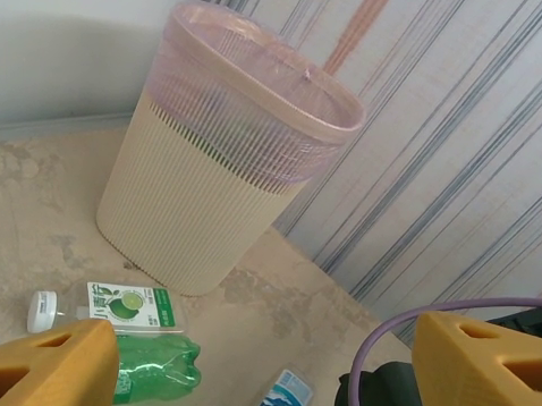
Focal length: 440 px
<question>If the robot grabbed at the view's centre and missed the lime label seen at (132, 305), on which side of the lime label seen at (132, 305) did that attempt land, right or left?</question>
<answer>right</answer>
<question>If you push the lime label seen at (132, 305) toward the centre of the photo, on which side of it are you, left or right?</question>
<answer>left</answer>
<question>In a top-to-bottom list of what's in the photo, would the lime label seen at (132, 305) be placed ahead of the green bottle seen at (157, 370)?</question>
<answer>yes</answer>
